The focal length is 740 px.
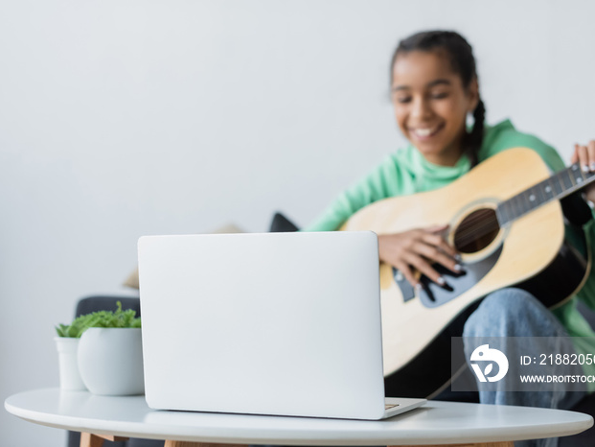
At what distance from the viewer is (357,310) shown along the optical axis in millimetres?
739

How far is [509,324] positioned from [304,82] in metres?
1.17

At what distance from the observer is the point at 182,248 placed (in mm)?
813

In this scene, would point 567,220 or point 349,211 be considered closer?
point 567,220

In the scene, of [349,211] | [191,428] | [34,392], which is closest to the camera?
[191,428]

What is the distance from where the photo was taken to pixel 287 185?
246 centimetres

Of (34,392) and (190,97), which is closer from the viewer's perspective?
(34,392)

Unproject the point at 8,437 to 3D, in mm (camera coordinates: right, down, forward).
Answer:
(-1052, 778, 2685)

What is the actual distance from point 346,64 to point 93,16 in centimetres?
101

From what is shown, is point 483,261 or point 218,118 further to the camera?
point 218,118

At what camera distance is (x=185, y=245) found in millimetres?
810

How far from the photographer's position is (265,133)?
2.49 meters

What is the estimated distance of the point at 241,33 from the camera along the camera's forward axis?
2557mm

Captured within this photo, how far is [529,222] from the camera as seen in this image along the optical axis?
1.94 metres

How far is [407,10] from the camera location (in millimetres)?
2337

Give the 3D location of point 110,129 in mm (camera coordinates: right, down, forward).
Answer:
(-679, -343, 2684)

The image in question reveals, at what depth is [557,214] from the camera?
1929 millimetres

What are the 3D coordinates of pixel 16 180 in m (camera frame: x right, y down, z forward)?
(-1.05, -0.16, 2.77)

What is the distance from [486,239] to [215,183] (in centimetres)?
98

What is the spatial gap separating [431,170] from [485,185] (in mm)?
192

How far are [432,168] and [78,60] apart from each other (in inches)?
55.4

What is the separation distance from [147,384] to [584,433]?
1.18 m

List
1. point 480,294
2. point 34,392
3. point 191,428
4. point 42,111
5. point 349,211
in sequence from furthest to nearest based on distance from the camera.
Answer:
1. point 42,111
2. point 349,211
3. point 480,294
4. point 34,392
5. point 191,428
